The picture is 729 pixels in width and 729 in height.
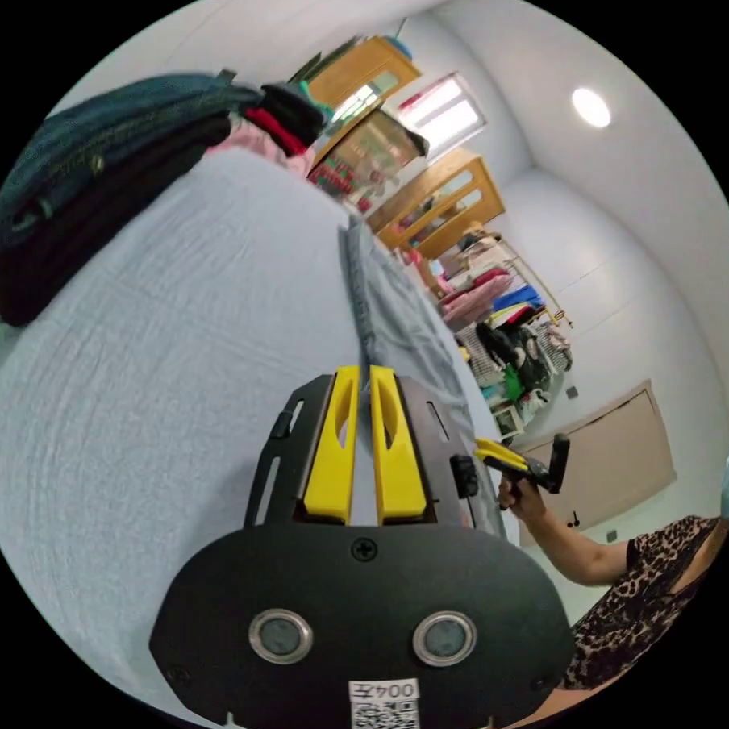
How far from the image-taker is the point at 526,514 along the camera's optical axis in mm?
280

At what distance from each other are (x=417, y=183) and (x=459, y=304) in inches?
66.11

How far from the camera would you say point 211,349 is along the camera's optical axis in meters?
0.124

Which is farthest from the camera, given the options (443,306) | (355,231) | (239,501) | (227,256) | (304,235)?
(443,306)

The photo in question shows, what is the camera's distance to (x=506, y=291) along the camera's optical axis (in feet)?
6.377

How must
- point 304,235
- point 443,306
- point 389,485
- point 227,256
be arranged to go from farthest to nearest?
point 443,306 → point 304,235 → point 227,256 → point 389,485

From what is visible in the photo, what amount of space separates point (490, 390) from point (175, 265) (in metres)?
1.932

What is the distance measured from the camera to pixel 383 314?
0.365 m

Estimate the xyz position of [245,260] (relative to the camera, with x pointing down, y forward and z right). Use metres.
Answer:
(-0.096, 0.180, -0.108)

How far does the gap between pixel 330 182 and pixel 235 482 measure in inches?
98.71

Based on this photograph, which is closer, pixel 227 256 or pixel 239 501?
pixel 239 501

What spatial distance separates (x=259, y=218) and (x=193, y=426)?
24.4 cm

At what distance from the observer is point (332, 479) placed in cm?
6.7

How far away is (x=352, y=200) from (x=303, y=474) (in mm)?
2405

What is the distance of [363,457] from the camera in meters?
0.211

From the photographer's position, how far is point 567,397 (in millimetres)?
1613

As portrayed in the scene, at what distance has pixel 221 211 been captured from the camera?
17.6 cm

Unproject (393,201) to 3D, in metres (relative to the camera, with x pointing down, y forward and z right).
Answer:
(-2.105, 2.499, 0.368)

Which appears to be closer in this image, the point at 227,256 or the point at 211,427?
the point at 211,427

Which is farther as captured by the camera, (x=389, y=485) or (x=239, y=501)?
(x=239, y=501)

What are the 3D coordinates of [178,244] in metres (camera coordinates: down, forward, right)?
(-0.095, 0.127, -0.144)

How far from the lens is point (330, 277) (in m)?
0.304

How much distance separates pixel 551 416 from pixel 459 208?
2.675 meters
